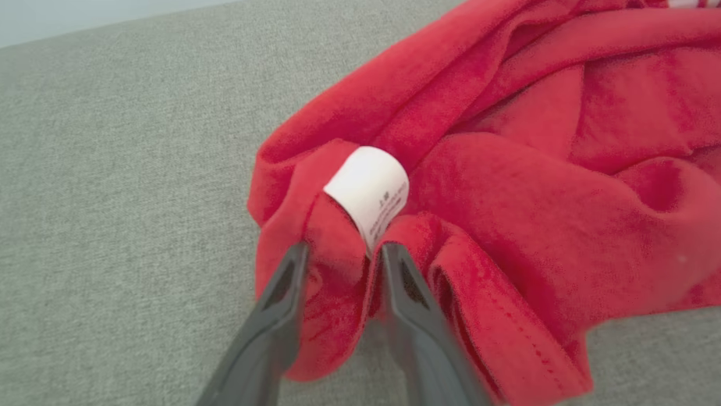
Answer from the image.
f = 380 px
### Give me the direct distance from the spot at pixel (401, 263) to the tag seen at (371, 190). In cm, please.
2.3

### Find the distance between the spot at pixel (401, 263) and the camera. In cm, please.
8.9

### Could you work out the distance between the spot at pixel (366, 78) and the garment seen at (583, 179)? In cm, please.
6.4

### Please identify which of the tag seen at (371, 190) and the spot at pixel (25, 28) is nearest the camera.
tag seen at (371, 190)

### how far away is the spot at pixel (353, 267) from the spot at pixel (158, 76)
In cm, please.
17.9

